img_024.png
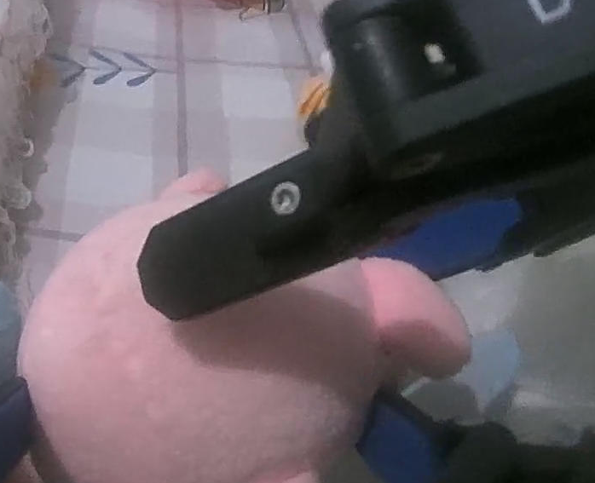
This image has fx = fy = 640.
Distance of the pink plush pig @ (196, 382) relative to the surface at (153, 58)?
27.2 cm.

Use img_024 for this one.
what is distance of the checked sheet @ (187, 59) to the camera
36.2 cm.

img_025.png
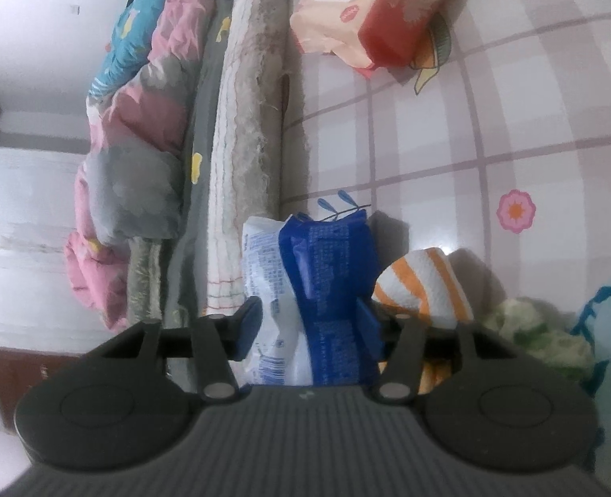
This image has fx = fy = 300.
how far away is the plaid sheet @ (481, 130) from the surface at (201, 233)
32.5 cm.

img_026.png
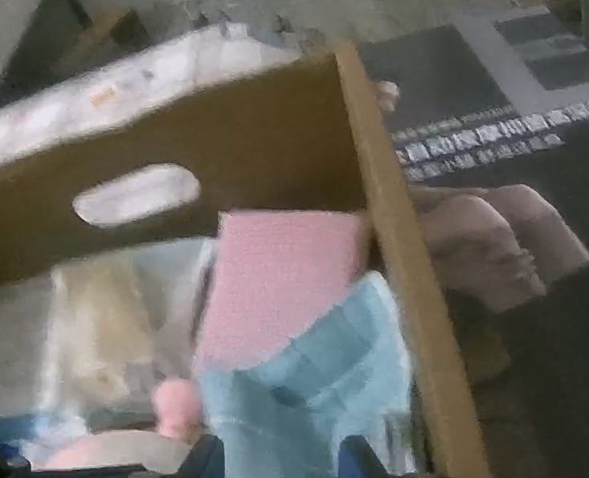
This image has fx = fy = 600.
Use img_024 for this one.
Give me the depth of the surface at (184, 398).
12.8 cm.

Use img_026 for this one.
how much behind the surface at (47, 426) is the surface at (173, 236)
7.4 cm.

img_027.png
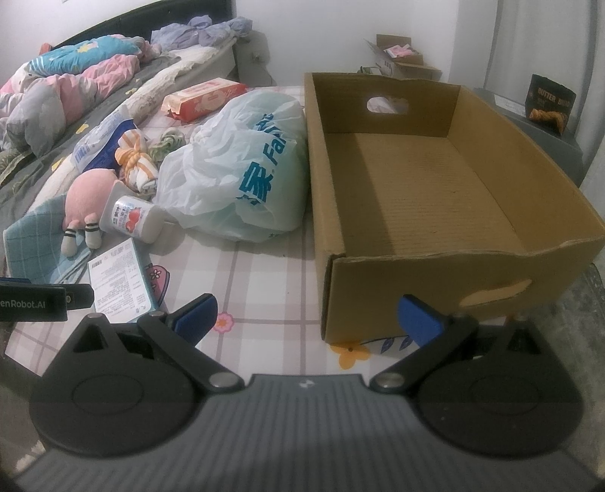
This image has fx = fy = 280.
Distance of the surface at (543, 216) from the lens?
26.6 cm.

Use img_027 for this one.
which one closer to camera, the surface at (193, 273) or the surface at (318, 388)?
The surface at (318, 388).

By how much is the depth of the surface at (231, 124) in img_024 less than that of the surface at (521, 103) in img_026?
16.7 cm.

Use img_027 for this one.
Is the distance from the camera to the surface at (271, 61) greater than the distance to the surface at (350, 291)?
Yes.

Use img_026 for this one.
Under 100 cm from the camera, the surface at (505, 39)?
Yes.

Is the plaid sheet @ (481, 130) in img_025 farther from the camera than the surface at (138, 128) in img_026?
No.

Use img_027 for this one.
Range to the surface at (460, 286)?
18.5 cm.

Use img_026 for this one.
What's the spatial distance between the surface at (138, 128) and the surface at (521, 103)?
33.8 cm.

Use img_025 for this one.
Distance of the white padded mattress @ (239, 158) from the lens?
24.1 cm.

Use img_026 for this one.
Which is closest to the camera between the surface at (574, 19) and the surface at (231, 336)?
The surface at (231, 336).

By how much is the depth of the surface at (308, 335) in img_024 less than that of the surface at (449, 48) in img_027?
112.4 cm.

